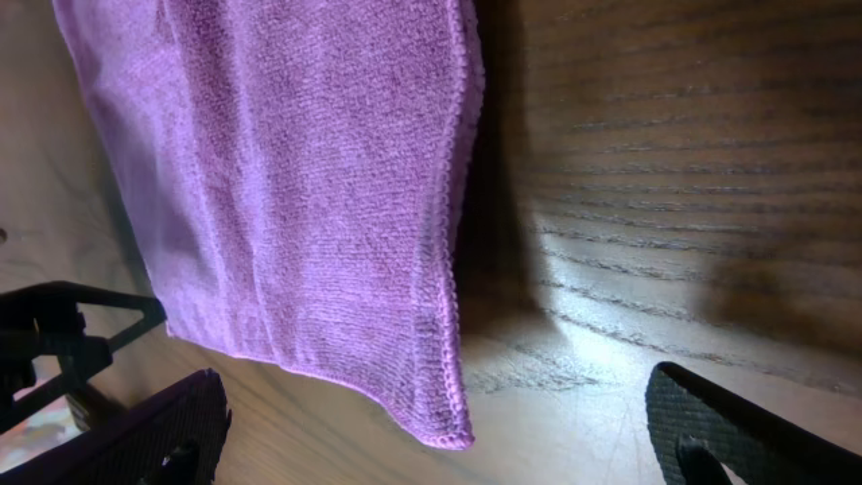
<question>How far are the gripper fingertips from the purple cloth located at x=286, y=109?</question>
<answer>12.2 centimetres.</answer>
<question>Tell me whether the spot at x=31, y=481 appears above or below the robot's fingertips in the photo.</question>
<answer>Below.</answer>
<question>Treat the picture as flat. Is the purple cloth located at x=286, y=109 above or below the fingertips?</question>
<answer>Above.</answer>
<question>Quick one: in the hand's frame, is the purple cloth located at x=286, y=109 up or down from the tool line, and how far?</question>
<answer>Up by 4.8 centimetres.</answer>
